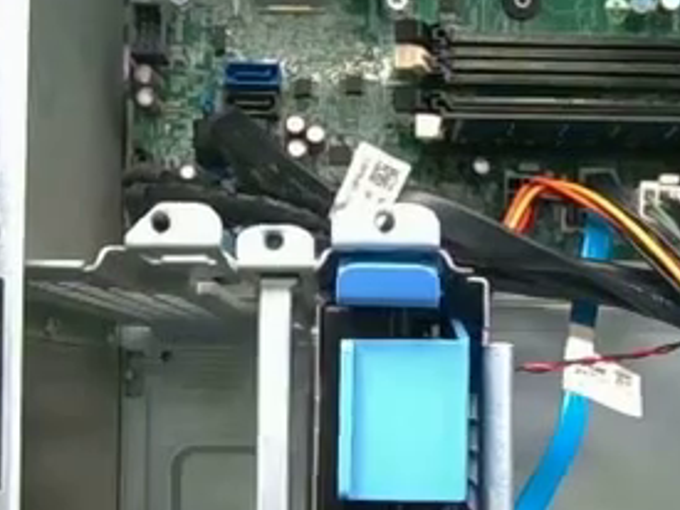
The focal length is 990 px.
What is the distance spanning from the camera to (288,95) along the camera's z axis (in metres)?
0.308

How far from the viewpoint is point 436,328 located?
169 mm

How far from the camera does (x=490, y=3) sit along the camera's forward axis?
31.1cm

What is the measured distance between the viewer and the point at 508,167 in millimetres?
298

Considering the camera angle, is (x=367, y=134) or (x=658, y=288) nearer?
(x=658, y=288)

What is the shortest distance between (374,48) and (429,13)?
2.0 cm

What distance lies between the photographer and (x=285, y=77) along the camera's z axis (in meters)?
0.309

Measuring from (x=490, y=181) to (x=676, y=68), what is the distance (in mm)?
65

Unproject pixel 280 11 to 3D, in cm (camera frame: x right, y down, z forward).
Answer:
(-1.8, -7.4, 31.2)

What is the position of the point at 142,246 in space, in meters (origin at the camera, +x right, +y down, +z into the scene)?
(-0.032, -0.001, 0.161)

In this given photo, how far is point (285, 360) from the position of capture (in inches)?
6.33

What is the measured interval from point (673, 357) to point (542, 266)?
10.1 centimetres

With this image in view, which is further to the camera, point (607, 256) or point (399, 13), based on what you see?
point (399, 13)

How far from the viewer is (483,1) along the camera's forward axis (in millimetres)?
311

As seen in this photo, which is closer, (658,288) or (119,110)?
(658,288)

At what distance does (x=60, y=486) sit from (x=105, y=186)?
3.25 inches

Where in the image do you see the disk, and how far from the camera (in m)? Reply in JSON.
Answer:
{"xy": [401, 412], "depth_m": 0.156}

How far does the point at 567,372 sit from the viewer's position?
0.246m
